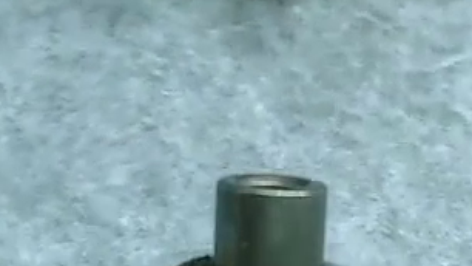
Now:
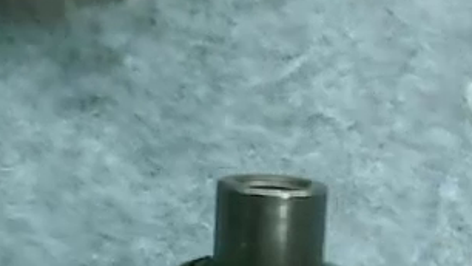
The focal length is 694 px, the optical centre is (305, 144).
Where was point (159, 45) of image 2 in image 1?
[328, 8]
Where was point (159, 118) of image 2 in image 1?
[311, 79]
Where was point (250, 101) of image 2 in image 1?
[397, 84]
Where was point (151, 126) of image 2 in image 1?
[304, 85]
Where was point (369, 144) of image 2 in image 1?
out of view
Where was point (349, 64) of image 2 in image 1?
out of view
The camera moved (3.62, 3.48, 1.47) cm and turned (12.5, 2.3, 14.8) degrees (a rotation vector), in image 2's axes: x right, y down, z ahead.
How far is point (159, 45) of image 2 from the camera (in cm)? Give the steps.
Same point in image 1: (328, 8)
Lens distortion: small
Corrected for the turn = (328, 8) rotated by (-12.5, -2.3, -14.8) degrees = (285, 162)
Parallax in x = 285 − 159 = 126 px
Pixels from centre = 285 − 305 = -20 px
Depth = (focal length × move right − pixels from centre × move ahead) / parallax = (694 × 3.62 − (-20) × 1.47) / 126 = (2512.28 − (-29.4)) / 126 = 2541.68 / 126 = 20.2 cm
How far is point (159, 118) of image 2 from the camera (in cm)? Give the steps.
Same point in image 1: (311, 79)
Lens distortion: small
Corrected for the turn = (311, 79) rotated by (-12.5, -2.3, -14.8) degrees = (286, 234)
Parallax in x = 286 − 159 = 127 px
Pixels from centre = 286 − 305 = -19 px
Depth = (focal length × move right − pixels from centre × move ahead) / parallax = (694 × 3.62 − (-19) × 1.47) / 127 = (2512.28 − (-27.93)) / 127 = 2540.21 / 127 = 20.0 cm
